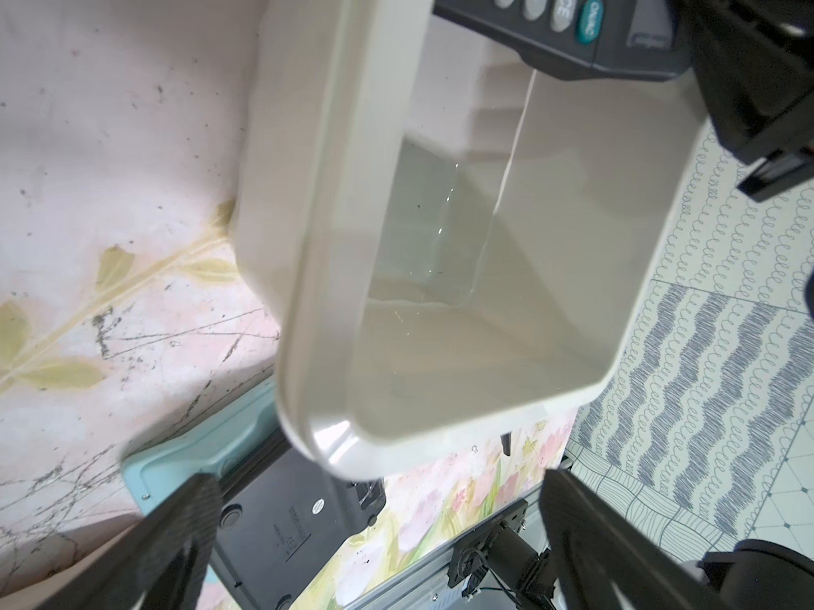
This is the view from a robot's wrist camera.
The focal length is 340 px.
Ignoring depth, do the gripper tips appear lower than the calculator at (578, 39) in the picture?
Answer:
Yes.
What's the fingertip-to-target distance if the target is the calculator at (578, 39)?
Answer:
Around 193mm.
